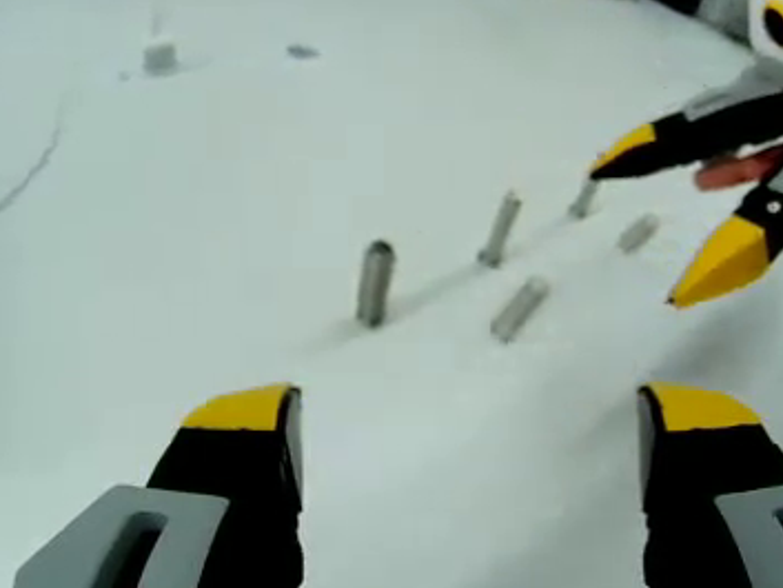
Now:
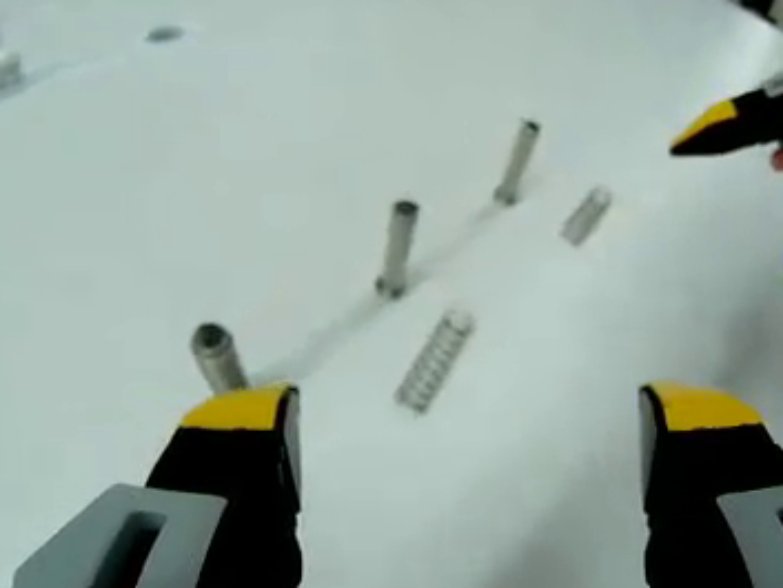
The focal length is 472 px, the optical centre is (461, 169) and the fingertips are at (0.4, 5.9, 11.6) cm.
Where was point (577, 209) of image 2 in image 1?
[631, 228]
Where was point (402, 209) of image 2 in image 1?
[509, 201]
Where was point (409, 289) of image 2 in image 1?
[503, 262]
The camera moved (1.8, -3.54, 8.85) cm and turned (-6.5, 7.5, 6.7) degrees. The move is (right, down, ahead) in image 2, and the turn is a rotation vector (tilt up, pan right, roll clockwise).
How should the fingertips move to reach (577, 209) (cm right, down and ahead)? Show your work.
In image 1: (631, 228)
Lens distortion: small
With the camera's turn undone = (631, 228) rotated by (6.5, -7.5, -6.7) degrees = (566, 157)
Disparity in y = 157 - 209 = -52 px
Pixels from centre = 157 - 169 = -12 px
Depth = (focal length × move down - pixels from centre × move ahead) / disparity = (472 × (-3.54) - (-12) × 8.85) / (-52) = (-1670.88 - (-106.2)) / (-52) = -1564.68 / (-52) = 30.1 cm
Right of the camera = (x - centre x) × depth / focal length = (577 - 461) × 30.1 / 472 = 7.4 cm
Down from the camera = (y - centre y) × depth / focal length = (209 - 169) × 30.1 / 472 = 2.6 cm
From the fingertips = (right, down, depth) - fingertips = (7.4, 2.6, 30.1) - (0.4, 5.9, 11.6) = (7.0, -3.3, 18.5) cm
Would the fingertips close on that exact spot? no
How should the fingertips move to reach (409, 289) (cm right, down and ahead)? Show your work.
In image 1: (503, 262)
Lens distortion: small
With the camera's turn undone = (503, 262) rotated by (6.5, -7.5, -6.7) degrees = (448, 205)
Disparity in y = 205 - 289 = -84 px
Pixels from centre = 205 - 169 = 36 px
Depth = (focal length × move down - pixels from centre × move ahead) / disparity = (472 × (-3.54) - 36 × 8.85) / (-84) = (-1670.88 - 318.6) / (-84) = -1989.48 / (-84) = 23.7 cm
Right of the camera ≈ -2.7 cm
Down from the camera ≈ 6.2 cm
From the fingertips = (right, down, depth) - fingertips = (-2.7, 6.2, 23.7) - (0.4, 5.9, 11.6) = (-3.1, 0.3, 12.1) cm
Would the fingertips close on that exact spot? no
